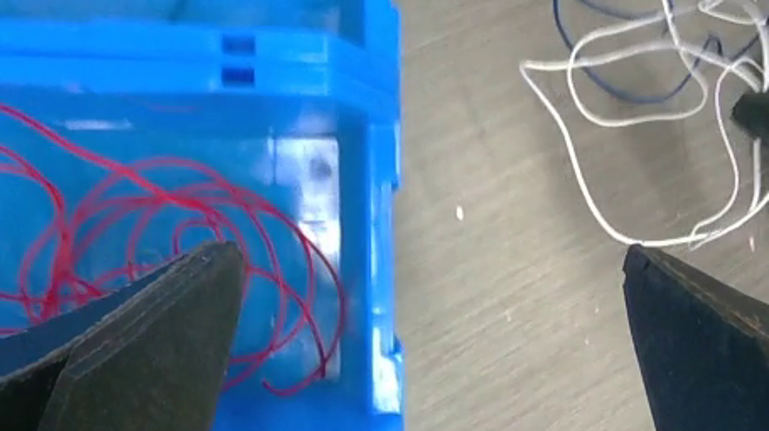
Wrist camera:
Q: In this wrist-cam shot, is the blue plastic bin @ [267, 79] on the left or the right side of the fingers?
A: left
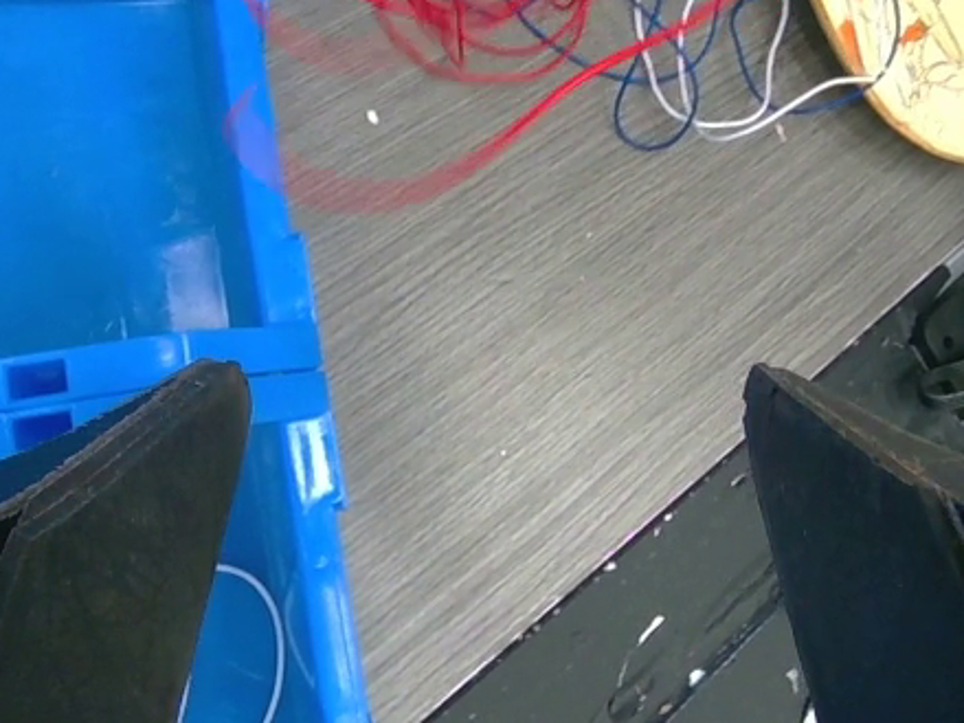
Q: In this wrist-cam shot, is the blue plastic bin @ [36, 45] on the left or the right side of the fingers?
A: left
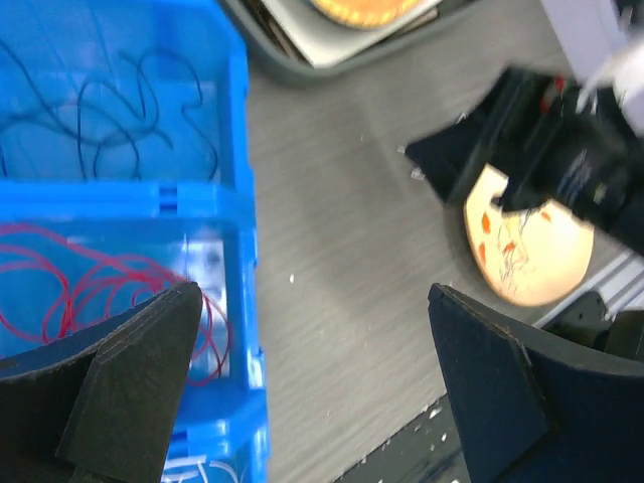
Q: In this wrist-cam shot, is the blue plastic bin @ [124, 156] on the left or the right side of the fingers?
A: left
